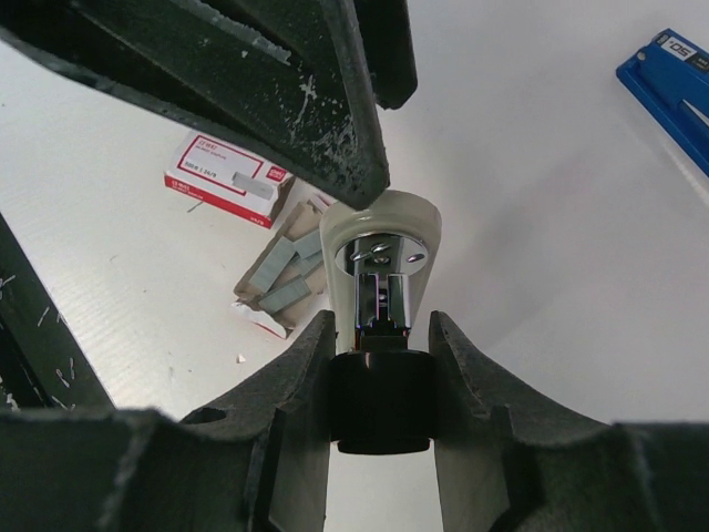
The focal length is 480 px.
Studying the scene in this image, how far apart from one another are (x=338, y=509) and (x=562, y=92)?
1.013ft

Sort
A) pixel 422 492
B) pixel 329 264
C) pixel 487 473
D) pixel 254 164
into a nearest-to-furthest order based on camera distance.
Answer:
pixel 487 473 < pixel 329 264 < pixel 422 492 < pixel 254 164

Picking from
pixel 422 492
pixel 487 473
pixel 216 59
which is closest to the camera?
pixel 487 473

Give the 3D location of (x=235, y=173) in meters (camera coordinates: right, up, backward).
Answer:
(-0.070, 0.055, -0.287)

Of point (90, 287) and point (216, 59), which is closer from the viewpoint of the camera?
point (216, 59)

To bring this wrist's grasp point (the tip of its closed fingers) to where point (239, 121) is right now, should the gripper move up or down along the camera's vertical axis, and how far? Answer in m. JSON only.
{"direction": "up", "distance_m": 0.048}

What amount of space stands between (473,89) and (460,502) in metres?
0.29

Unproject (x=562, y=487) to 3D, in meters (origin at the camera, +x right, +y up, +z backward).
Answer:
(0.022, -0.023, -0.048)

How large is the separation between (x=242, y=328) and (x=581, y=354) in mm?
210

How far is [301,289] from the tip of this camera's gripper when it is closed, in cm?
14.7

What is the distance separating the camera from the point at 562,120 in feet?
1.06

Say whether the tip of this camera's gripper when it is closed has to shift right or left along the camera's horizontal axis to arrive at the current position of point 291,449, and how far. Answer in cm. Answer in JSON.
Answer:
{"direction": "left", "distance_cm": 2.0}

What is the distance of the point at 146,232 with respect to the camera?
0.29m

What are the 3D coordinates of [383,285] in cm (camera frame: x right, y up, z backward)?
(0.9, -0.5, -13.4)

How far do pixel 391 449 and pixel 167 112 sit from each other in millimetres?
90

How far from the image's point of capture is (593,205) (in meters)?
0.31

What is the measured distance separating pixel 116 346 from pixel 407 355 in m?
0.22

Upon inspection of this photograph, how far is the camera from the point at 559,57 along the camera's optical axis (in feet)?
1.09

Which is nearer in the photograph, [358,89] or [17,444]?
[17,444]

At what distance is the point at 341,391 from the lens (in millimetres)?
117

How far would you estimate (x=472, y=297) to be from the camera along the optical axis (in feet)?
0.96

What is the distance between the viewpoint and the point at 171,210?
0.30m

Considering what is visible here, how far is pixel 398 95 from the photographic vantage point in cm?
15.2

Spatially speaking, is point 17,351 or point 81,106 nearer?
point 17,351

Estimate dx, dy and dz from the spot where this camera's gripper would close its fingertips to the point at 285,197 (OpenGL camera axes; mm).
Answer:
(-52, 59, -150)

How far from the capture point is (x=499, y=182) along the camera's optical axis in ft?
1.02

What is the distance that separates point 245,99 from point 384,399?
74 millimetres
